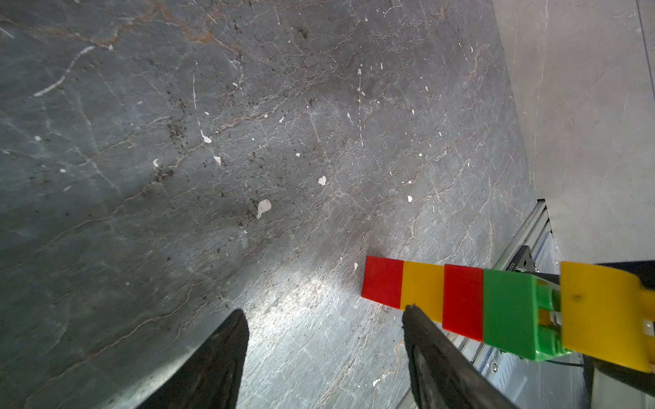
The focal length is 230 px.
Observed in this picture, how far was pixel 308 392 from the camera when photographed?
15.2cm

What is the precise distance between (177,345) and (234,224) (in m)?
0.06

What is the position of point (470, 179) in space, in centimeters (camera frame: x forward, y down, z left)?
(32.9, -2.2, -20.7)

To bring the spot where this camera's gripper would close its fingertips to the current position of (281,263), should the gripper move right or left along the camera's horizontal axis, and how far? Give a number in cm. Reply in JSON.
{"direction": "left", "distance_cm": 3.0}

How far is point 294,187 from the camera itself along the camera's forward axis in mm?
163

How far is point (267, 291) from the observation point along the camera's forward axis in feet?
0.47

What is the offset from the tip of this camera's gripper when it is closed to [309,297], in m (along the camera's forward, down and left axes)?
(0.065, 0.016, 0.012)

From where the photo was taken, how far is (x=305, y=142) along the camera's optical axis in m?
0.17

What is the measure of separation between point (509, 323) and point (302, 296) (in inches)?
4.51

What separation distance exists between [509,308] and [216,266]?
0.502 feet

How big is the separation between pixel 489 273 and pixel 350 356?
115 millimetres

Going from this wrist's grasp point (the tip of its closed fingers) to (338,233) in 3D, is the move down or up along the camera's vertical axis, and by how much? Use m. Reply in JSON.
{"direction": "up", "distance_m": 0.022}

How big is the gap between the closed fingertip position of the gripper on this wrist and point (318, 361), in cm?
8.5

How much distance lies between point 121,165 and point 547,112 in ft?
2.35

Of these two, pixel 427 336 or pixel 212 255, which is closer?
pixel 427 336

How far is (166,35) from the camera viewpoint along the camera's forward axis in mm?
127

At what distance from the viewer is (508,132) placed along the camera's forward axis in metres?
0.45

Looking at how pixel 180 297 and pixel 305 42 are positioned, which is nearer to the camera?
pixel 180 297

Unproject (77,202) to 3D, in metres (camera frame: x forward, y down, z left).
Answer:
(0.100, 0.003, 0.109)

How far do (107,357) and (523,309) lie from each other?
189 mm

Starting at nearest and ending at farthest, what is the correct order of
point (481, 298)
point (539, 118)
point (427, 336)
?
point (427, 336) → point (481, 298) → point (539, 118)

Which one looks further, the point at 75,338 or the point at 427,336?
the point at 75,338

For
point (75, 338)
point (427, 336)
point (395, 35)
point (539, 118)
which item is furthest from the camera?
point (539, 118)

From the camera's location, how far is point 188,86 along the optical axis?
13.1cm

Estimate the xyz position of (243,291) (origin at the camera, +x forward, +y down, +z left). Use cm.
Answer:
(13.5, 5.3, 4.9)

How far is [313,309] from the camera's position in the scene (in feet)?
0.53

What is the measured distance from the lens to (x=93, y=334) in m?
0.10
